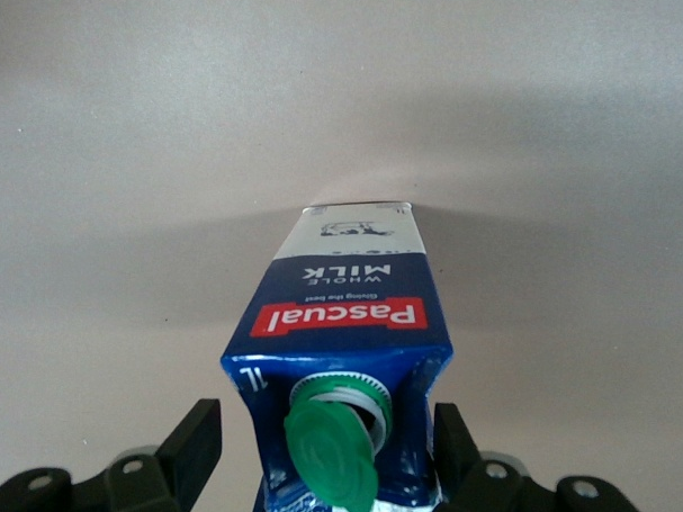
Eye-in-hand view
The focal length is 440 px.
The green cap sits 2.1 inches from the gripper's fingertips.
